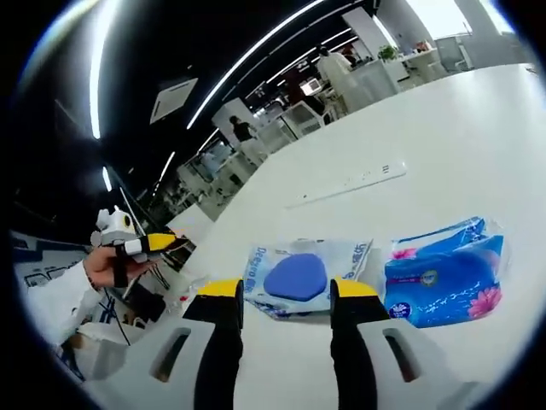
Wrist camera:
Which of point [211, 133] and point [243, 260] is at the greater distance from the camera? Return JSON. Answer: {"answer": "point [211, 133]"}
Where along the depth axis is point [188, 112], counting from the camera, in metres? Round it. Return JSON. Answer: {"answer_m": 3.92}
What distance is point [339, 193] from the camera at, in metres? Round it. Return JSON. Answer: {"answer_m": 0.35}
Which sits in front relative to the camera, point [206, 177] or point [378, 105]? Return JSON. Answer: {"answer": "point [378, 105]"}
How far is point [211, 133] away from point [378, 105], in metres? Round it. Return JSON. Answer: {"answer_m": 5.61}
